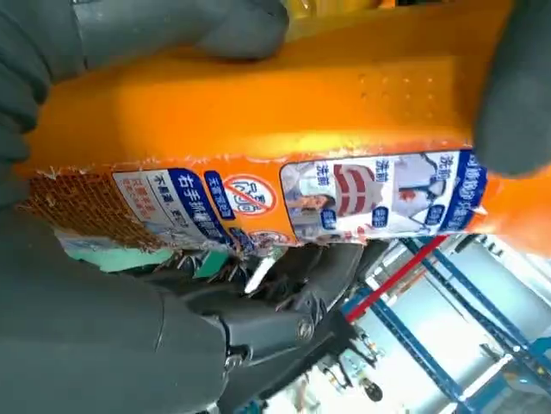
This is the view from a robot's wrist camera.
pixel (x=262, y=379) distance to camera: 95.8 centimetres
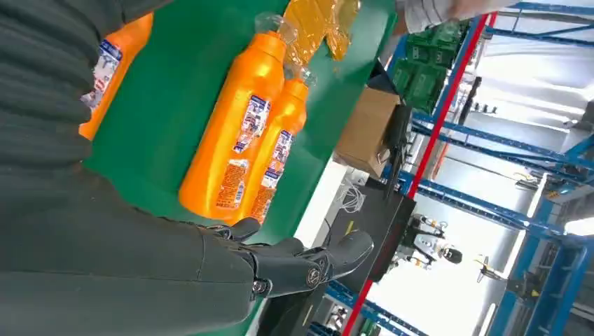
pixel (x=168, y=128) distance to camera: 37.7 centimetres
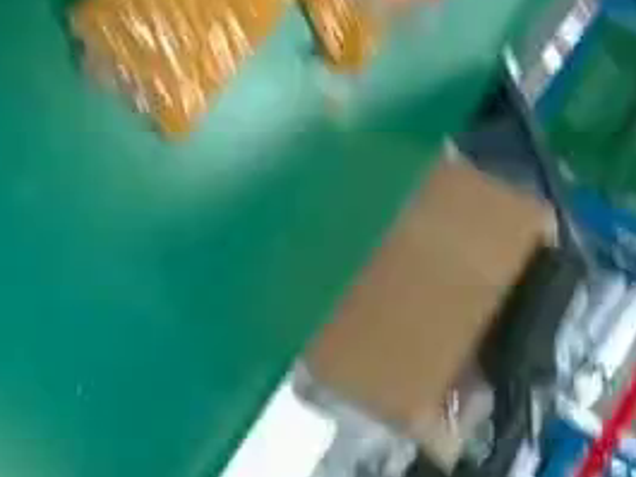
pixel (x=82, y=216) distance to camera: 52.8 centimetres
